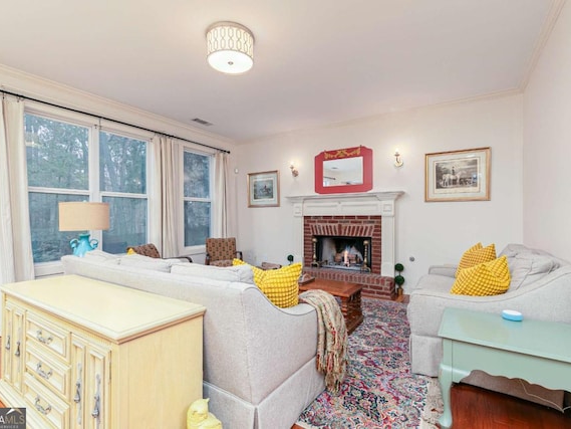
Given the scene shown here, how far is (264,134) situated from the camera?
18.1 feet

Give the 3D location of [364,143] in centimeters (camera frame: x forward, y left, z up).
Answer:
(469, -128, 115)

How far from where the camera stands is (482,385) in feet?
6.34

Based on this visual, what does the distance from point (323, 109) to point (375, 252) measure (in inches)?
91.2

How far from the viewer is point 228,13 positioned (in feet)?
7.35

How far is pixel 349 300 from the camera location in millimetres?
3030

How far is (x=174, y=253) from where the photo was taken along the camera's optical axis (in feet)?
15.3

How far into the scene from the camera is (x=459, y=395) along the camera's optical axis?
191 centimetres

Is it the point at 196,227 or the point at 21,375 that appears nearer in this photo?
the point at 21,375

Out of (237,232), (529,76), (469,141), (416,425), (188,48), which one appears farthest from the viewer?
(237,232)

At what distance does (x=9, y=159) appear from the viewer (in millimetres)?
3028

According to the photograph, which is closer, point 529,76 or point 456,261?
point 529,76

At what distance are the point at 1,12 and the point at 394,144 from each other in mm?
4493

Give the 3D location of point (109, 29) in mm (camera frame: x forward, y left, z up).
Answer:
(2422, 1481, 1556)

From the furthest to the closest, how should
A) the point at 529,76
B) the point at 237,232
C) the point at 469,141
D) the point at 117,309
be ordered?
the point at 237,232 > the point at 469,141 > the point at 529,76 > the point at 117,309

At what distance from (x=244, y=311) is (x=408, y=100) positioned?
3.76m

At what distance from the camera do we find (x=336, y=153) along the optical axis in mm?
4918

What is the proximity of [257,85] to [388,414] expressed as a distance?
11.0 feet

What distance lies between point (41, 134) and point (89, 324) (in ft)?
10.9

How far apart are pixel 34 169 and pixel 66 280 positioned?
83.1 inches

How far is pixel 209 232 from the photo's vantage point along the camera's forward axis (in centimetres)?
565

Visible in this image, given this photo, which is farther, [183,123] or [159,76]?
[183,123]

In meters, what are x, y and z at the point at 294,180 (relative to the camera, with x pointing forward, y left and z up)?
(5.41, -0.17, 0.64)
